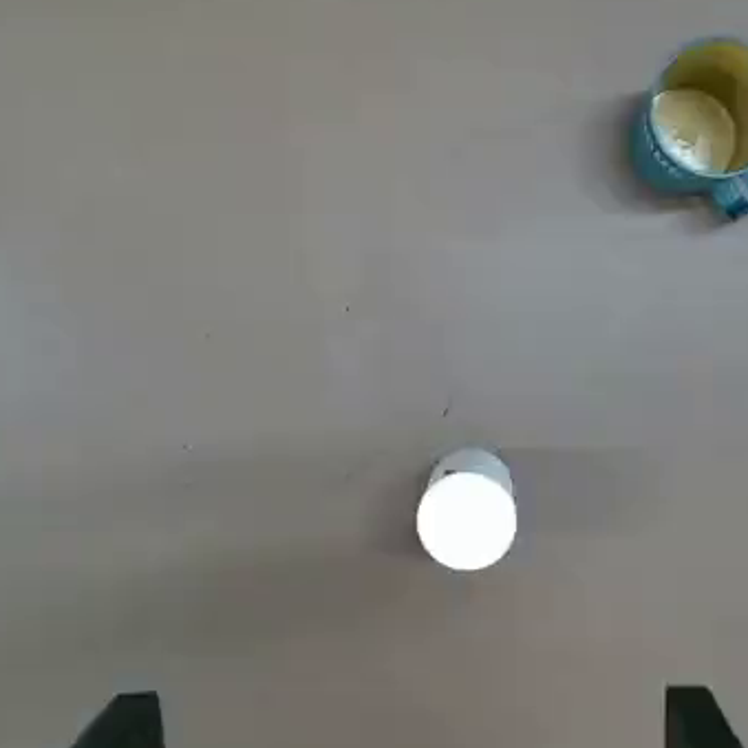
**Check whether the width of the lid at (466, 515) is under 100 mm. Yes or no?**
yes

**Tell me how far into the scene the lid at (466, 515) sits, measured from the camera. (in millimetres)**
493 mm

